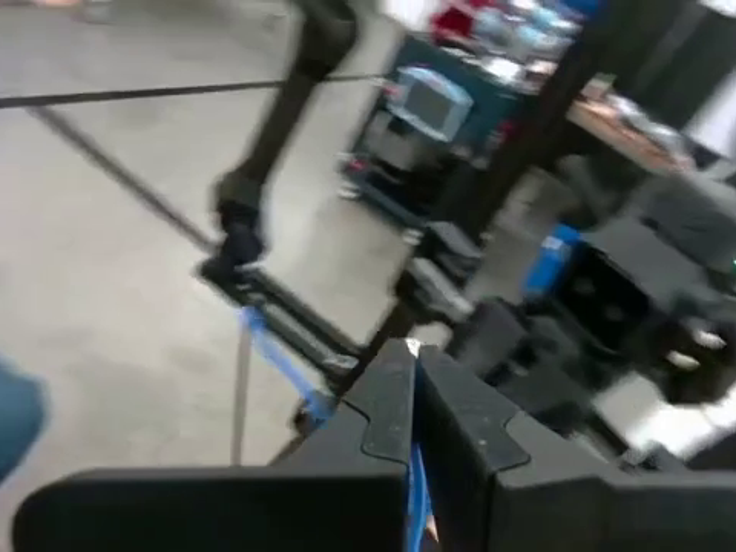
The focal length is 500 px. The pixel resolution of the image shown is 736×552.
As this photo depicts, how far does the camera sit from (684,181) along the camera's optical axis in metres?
0.24

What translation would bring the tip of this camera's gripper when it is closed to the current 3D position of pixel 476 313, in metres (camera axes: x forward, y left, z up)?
(0.117, -0.039, 0.002)

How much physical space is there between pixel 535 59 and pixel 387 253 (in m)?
1.11

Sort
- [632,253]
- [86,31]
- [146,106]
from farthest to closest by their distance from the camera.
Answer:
[86,31] > [146,106] > [632,253]

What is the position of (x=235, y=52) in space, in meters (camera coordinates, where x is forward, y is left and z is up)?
(3.518, 0.943, 1.586)

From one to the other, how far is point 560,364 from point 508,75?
7.037 ft

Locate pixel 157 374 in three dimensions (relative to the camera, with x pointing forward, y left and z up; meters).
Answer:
(1.414, 0.604, -0.284)

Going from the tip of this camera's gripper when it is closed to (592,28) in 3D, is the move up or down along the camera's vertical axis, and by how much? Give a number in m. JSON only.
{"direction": "up", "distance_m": 0.216}

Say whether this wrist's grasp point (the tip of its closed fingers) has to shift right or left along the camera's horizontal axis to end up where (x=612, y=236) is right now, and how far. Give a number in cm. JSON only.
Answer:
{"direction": "right", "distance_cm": 9.2}

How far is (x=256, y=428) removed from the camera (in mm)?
1419

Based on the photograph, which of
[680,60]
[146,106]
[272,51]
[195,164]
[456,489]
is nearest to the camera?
[456,489]

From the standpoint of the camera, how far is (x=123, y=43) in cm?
291.2

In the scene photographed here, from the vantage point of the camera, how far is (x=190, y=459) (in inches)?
50.09

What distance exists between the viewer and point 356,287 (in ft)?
6.91

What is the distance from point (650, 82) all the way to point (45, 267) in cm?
376.6

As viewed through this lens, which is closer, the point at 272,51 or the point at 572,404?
the point at 572,404

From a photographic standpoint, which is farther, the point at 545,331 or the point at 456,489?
the point at 545,331

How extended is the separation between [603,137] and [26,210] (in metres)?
2.15

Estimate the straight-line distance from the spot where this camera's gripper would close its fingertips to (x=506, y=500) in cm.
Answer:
5.4

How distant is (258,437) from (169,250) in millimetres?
798

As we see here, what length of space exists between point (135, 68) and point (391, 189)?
5.220ft

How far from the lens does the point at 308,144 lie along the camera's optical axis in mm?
2915

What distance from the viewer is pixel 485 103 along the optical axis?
2.15 meters

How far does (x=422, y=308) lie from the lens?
0.27 m

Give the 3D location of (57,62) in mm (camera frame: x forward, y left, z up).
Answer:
(2447, 1544, 1063)

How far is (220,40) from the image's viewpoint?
3.58 meters

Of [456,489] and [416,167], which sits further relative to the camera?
[416,167]
